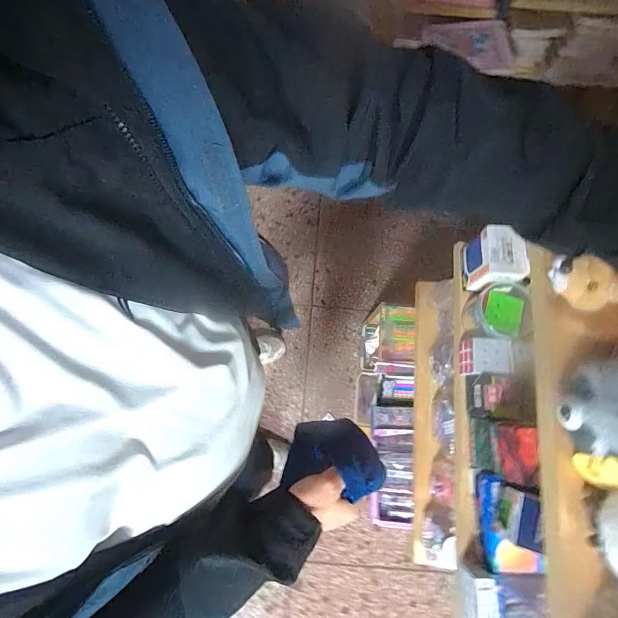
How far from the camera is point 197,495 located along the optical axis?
377 mm

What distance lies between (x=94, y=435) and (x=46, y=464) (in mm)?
32

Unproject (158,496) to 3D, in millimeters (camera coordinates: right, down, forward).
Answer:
(-130, 162, 325)

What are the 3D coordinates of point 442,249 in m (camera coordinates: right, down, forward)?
(0.550, -0.247, 1.548)

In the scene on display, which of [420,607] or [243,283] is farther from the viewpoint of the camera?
[420,607]

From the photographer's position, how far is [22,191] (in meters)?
0.17

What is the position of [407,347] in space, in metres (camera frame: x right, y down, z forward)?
(0.268, 0.105, 1.020)

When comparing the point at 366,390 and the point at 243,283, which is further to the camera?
the point at 366,390

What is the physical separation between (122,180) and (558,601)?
48.9 cm

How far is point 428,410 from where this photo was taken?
79.5 centimetres

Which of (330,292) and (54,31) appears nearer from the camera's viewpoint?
(54,31)

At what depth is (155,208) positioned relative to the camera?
0.728 ft

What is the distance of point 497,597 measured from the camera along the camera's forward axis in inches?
19.14

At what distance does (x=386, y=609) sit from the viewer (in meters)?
1.28

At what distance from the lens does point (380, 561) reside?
4.308ft

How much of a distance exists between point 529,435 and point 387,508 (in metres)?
0.60

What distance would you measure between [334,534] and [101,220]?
144.4 cm

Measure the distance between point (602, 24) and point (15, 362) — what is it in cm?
165.0

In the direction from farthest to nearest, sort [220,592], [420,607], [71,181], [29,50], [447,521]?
[420,607] > [447,521] > [220,592] > [71,181] > [29,50]

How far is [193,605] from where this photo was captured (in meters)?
0.35

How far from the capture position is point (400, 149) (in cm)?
26.3

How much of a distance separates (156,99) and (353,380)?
1349mm

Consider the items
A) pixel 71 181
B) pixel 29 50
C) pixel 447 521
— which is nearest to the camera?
pixel 29 50
